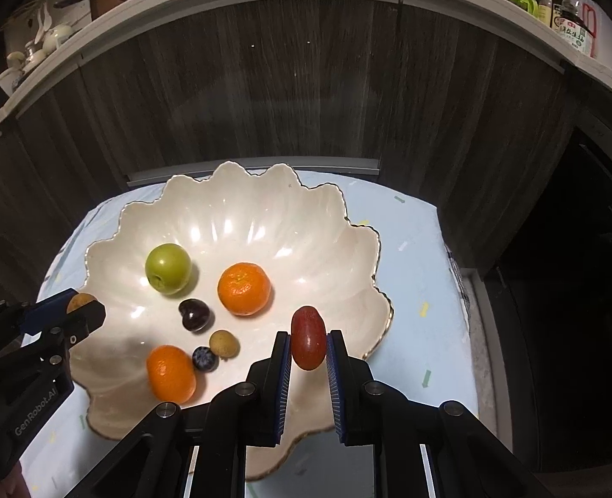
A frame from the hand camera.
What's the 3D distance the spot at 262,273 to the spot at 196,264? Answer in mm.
Roughly 93 millimeters
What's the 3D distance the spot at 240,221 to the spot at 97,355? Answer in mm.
Roughly 200 millimeters
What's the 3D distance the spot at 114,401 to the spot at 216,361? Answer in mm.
Roughly 100 millimeters
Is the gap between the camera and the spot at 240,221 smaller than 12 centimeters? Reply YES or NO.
NO
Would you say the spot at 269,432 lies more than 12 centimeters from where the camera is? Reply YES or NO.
NO
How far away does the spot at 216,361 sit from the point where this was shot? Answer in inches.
Roughly 7.8 inches
